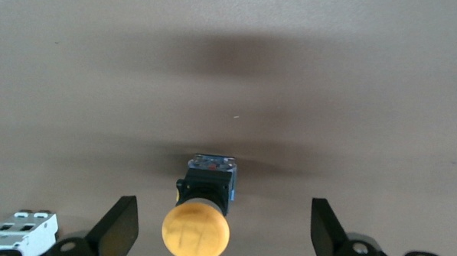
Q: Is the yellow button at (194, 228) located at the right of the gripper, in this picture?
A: No.
